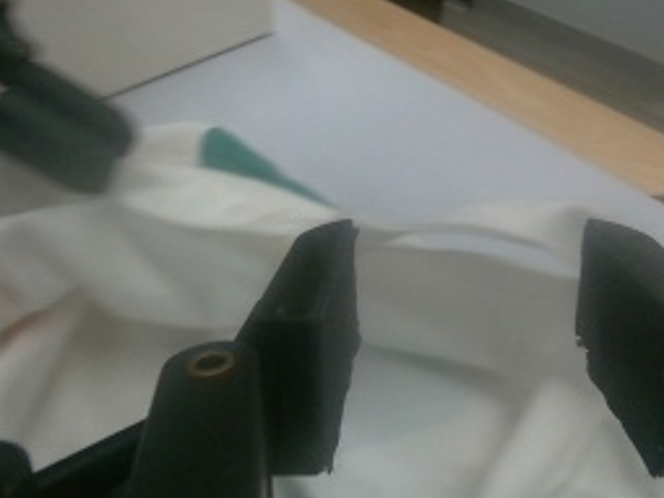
Point column 287, row 48 and point column 634, row 470: which one is nearer to the camera?
point column 634, row 470
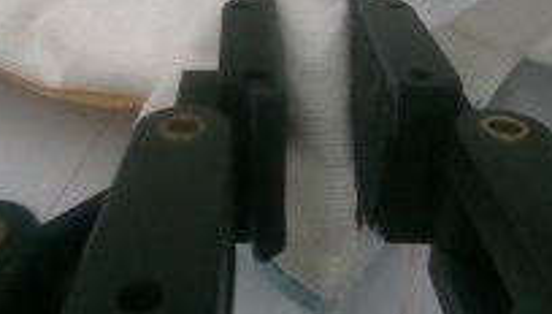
Point column 128, row 85 and point column 361, row 142: which one is nearer to the camera?
point column 361, row 142
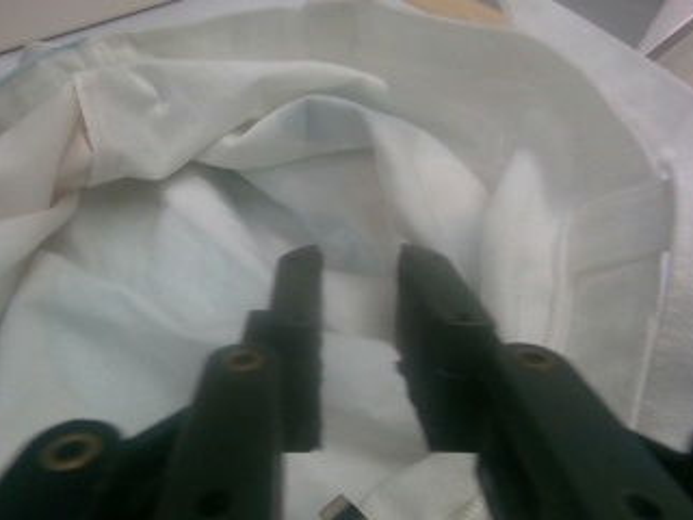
Point column 336, row 46 and point column 559, row 150: which one is nearer to the camera?
point column 559, row 150
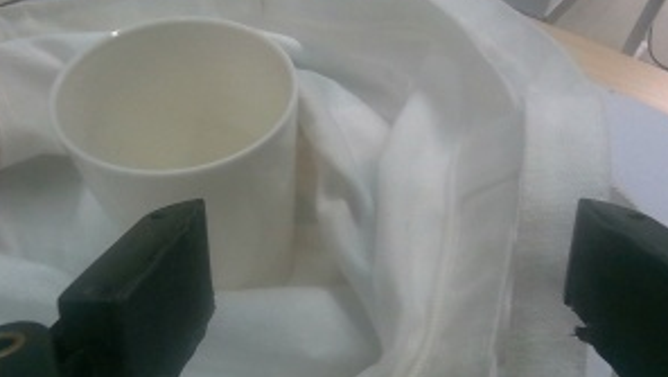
Point column 179, row 242 and point column 572, row 369: which one is nearer to the camera?
point column 179, row 242
